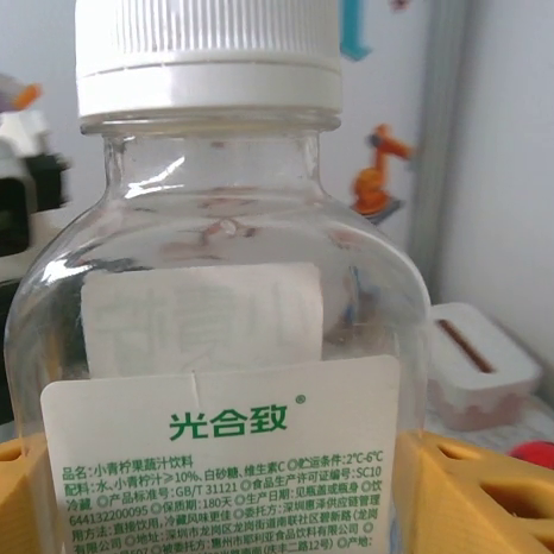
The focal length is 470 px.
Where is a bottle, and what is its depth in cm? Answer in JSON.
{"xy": [216, 357], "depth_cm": 6.8}
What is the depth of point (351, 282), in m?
0.071
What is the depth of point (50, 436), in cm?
6.8
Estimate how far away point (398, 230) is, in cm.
86.1
